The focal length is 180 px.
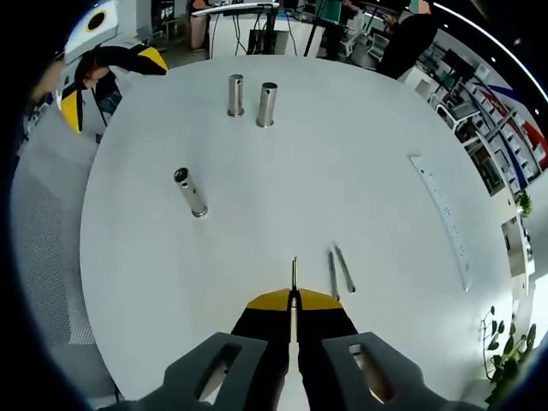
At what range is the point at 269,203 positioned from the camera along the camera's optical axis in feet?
0.631

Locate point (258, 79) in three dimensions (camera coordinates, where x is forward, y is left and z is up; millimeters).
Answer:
(305, 57, 274)

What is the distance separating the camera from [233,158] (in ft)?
0.684

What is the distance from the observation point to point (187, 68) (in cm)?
30.7

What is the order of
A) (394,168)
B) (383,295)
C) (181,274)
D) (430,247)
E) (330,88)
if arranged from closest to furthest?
1. (181,274)
2. (383,295)
3. (430,247)
4. (394,168)
5. (330,88)

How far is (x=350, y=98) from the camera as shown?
336 mm

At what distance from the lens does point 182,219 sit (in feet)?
0.549

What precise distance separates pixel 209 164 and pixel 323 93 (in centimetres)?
28.0

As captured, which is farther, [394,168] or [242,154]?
[394,168]

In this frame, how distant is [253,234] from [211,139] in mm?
141

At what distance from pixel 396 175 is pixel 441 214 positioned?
12.9 centimetres

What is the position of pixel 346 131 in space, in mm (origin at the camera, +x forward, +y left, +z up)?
(272, -102, 132)

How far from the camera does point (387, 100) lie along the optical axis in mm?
394

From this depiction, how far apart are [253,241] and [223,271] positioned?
0.132 feet

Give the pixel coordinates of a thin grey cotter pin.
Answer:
[294,272]

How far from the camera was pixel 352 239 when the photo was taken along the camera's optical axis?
192 mm

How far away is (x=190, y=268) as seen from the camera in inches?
5.89

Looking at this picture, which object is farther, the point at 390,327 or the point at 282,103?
the point at 282,103
